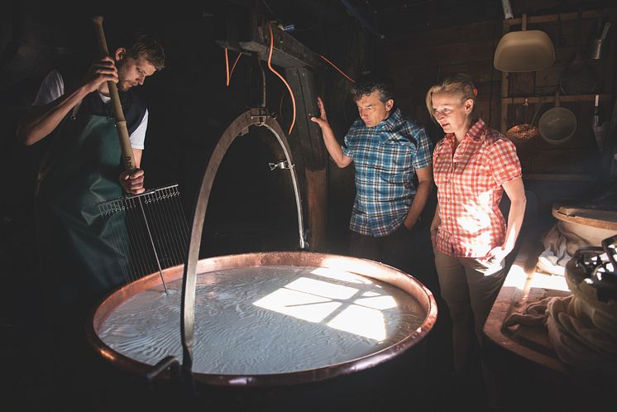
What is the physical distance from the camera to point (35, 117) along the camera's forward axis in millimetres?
2115

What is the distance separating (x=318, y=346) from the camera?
1708 millimetres

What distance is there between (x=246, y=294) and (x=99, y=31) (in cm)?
154

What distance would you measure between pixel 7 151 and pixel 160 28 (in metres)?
2.05

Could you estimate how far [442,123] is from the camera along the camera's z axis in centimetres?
251

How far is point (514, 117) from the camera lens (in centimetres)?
355

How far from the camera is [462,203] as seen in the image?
2.48m

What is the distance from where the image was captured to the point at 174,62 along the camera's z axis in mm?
4633

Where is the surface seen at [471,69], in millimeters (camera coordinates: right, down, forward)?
(1510, -1272, 3639)

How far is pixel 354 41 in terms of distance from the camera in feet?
12.4

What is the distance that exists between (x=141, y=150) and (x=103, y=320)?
1229mm

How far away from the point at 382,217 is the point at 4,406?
3.12 metres

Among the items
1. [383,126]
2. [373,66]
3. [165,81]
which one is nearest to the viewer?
[383,126]

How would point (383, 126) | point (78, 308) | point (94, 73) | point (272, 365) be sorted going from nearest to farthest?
point (272, 365), point (94, 73), point (78, 308), point (383, 126)

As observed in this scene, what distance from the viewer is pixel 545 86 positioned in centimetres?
341

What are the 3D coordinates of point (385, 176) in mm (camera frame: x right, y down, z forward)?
(623, -236, 3154)

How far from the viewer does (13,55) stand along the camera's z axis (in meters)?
3.27

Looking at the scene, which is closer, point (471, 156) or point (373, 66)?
point (471, 156)

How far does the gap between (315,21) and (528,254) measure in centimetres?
267

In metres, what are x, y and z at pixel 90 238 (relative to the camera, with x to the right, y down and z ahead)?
(-1.32, 0.20, 2.38)

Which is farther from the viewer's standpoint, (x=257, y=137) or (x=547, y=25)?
(x=257, y=137)

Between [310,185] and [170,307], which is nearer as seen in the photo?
[170,307]

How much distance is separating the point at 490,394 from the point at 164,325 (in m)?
1.96
